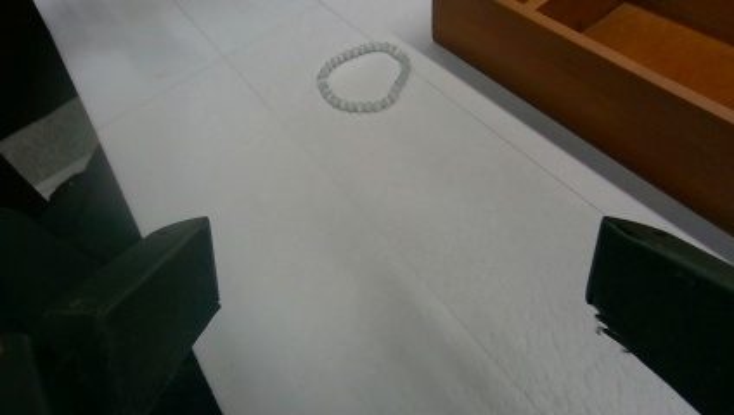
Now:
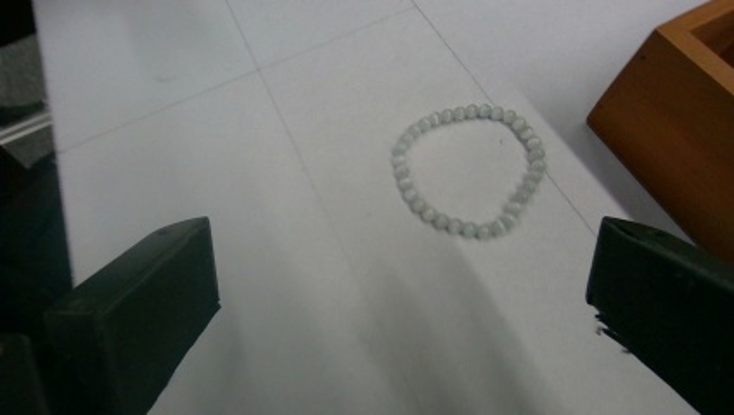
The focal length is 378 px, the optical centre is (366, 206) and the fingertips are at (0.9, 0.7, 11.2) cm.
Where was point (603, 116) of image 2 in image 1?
[438, 32]
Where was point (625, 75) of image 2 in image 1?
[435, 0]
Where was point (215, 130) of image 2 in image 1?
[202, 96]
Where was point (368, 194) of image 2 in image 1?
[305, 105]
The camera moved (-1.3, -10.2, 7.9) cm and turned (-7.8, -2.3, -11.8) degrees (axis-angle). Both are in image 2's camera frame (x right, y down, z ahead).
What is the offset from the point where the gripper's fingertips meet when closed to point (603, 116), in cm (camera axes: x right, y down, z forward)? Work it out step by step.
Match in image 1: (438, 32)
Lens distortion: small
With the camera's turn undone = (438, 32) rotated by (7.8, 2.3, 11.8) degrees = (502, -15)
Disparity in y = -15 - 116 = -131 px
Pixels from centre = -15 - 206 = -221 px
Depth = (focal length · move down - pixels from centre · move ahead) / disparity = (378 · (-10.2) - (-221) · 7.9) / (-131) = (-3855.6 - (-1745.9)) / (-131) = -2109.7 / (-131) = 16.1 cm
Right of the camera = (x - centre x) · depth / focal length = (603 - 366) · 16.1 / 378 = 10.1 cm
Down from the camera = (y - centre y) · depth / focal length = (116 - 206) · 16.1 / 378 = -3.8 cm
From the fingertips = (right, down, depth) - fingertips = (10.1, -3.8, 16.1) - (0.9, 0.7, 11.2) = (9.2, -4.5, 4.9) cm
Between the fingers? no
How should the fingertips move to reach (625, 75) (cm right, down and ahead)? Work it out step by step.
Match in image 1: (435, 0)
Lens distortion: small
With the camera's turn undone = (435, 0) rotated by (7.8, 2.3, 11.8) degrees = (508, -52)
Disparity in y = -52 - 75 = -127 px
Pixels from centre = -52 - 206 = -258 px
Depth = (focal length · move down - pixels from centre · move ahead) / disparity = (378 · (-10.2) - (-258) · 7.9) / (-127) = (-3855.6 - (-2038.2)) / (-127) = -1817.4 / (-127) = 14.3 cm
Right of the camera ≈ 9.9 cm
Down from the camera ≈ -5.1 cm
From the fingertips = (right, down, depth) - fingertips = (9.9, -5.1, 14.3) - (0.9, 0.7, 11.2) = (9.0, -5.8, 3.1) cm
Between the fingers? no
